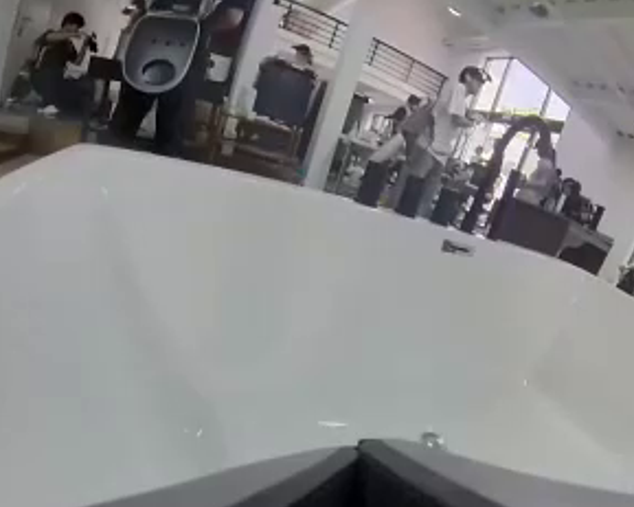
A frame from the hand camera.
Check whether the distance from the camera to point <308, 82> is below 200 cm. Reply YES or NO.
NO.

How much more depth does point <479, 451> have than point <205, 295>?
14.7 cm.

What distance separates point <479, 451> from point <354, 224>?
64.8 cm.

